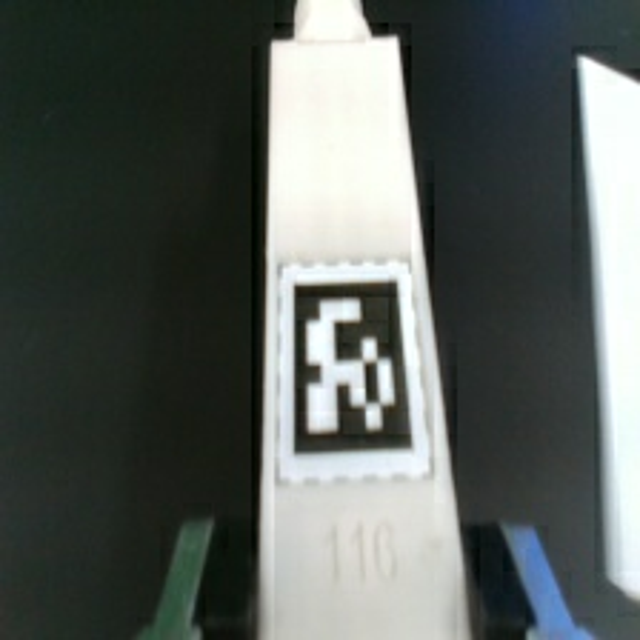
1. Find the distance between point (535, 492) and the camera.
That's 5.0 inches.
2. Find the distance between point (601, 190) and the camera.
That's 6.7 inches.
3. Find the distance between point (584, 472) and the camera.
That's 5.2 inches.
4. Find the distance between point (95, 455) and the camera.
That's 4.5 inches.
